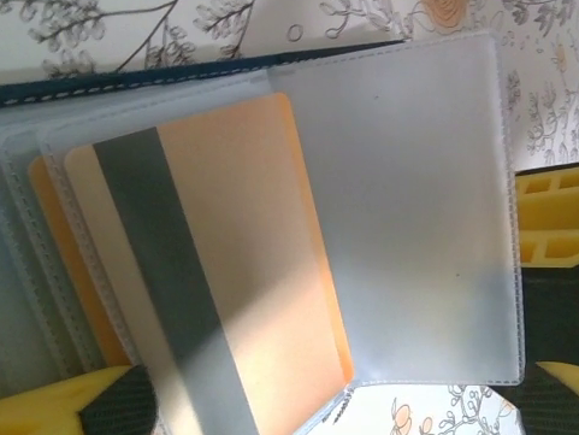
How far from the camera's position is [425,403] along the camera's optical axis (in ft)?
0.626

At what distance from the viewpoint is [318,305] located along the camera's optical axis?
0.129 m

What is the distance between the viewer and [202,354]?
107mm

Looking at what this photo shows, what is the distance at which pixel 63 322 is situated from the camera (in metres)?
0.090

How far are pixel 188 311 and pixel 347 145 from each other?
2.16 inches

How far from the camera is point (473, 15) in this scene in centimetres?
20.4

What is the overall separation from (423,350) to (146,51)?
0.340 feet

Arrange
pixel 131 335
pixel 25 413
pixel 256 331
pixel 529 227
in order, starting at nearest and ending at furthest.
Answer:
pixel 25 413 < pixel 131 335 < pixel 256 331 < pixel 529 227

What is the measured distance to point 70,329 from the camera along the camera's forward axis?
9.0cm

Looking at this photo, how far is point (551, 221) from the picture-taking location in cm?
14.8

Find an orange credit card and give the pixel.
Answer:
(264,287)

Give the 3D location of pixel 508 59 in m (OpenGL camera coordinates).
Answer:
(0.111, 0.080, -0.228)

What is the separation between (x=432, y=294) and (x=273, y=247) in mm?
43

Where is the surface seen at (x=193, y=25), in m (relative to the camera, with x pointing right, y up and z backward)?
(-0.023, 0.047, -0.116)

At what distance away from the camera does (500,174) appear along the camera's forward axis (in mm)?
102

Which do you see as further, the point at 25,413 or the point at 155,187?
the point at 155,187

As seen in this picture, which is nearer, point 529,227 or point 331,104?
point 331,104

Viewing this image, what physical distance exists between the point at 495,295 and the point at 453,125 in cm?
4.3
